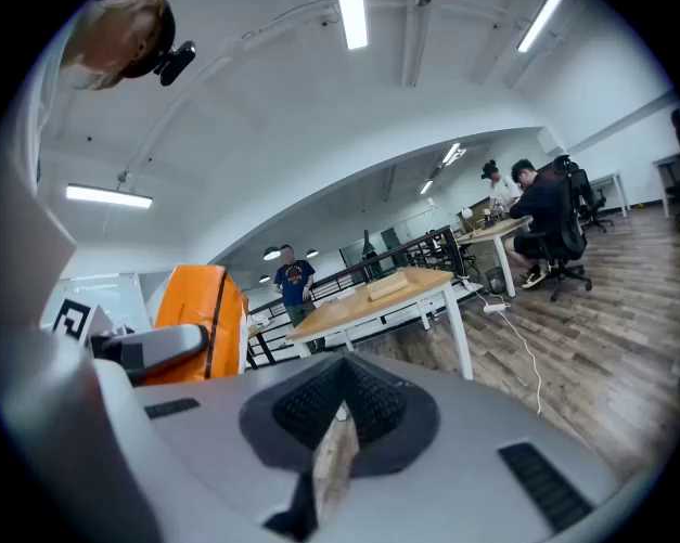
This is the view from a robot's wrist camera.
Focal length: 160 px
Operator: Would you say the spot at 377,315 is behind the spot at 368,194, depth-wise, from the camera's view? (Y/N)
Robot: N.
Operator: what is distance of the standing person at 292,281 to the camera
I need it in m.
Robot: Approx. 2.18 m.
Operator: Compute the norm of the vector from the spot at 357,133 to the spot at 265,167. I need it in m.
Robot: Approx. 1.48 m.
